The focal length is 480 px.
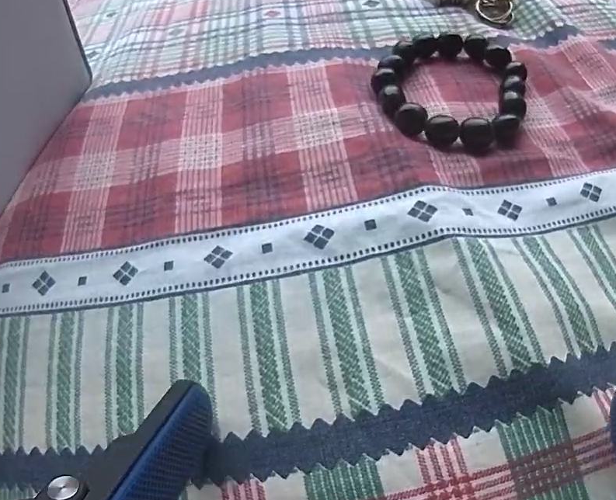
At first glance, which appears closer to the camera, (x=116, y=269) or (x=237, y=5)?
(x=116, y=269)

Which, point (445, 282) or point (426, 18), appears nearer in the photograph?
point (445, 282)

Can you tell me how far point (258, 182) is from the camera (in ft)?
0.55

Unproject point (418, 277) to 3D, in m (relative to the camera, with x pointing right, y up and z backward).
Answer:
(0.032, -0.008, -0.137)

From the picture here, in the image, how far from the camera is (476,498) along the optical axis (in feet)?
0.33

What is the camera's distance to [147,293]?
0.14 m

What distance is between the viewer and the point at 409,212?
5.86 inches

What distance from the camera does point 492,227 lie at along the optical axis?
14.5 centimetres

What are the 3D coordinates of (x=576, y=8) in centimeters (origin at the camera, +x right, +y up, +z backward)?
(15.4, 14.8, -22.8)

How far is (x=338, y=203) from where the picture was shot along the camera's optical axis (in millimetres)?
157

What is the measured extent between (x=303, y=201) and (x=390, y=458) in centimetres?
8.7

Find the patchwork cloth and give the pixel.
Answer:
(335, 294)

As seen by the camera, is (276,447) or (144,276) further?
(144,276)

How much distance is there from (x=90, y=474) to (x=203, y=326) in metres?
0.06

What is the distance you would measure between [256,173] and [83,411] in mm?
98

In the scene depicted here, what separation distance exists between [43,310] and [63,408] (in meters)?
0.04

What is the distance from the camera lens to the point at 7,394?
12.8cm

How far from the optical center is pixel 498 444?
10.6 cm
